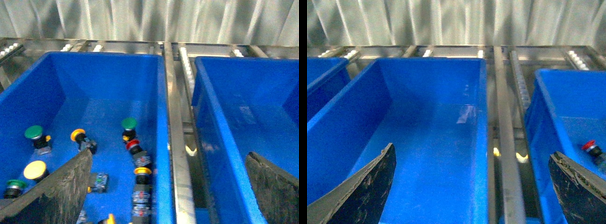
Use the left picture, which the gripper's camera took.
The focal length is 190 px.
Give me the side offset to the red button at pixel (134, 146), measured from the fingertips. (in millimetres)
left 46 millimetres

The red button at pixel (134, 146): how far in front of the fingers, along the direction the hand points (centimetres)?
29 centimetres

